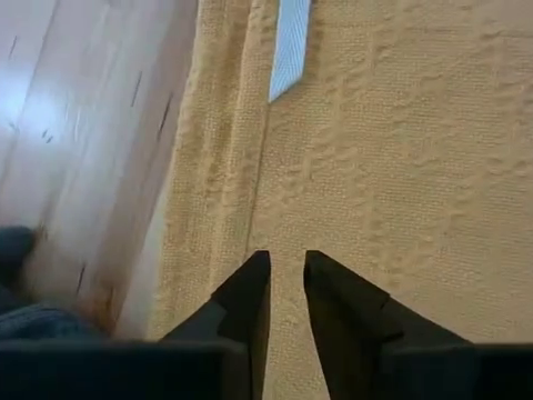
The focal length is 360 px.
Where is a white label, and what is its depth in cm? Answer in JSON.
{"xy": [288, 47], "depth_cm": 16.3}
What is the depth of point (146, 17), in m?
0.179
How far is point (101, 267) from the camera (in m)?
0.179
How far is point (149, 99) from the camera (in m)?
0.177
